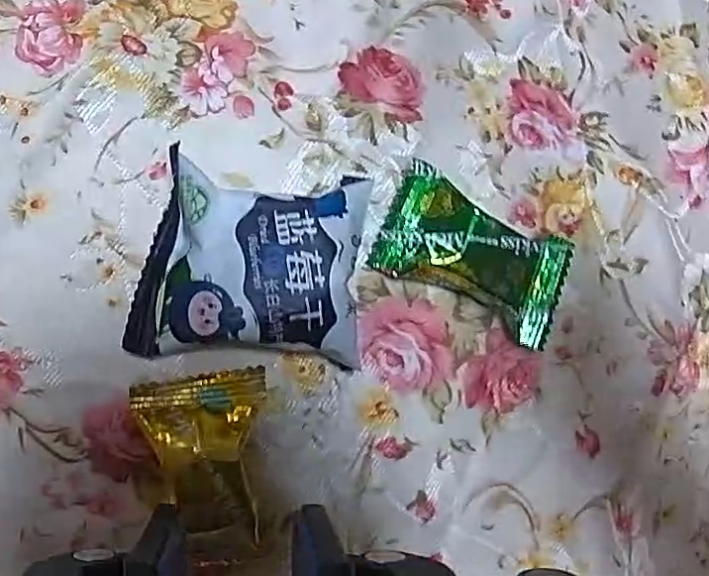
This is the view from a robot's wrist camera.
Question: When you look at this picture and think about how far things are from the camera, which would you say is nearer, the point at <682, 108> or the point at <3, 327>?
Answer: The point at <3, 327>.

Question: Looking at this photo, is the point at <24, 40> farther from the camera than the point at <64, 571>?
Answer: Yes.

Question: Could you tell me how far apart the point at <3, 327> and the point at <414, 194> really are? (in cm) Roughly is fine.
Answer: 12 cm.

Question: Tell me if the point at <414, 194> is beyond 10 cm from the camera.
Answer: Yes.

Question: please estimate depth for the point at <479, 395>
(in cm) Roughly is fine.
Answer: 21 cm.

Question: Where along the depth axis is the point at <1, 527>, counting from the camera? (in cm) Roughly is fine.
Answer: 17 cm.

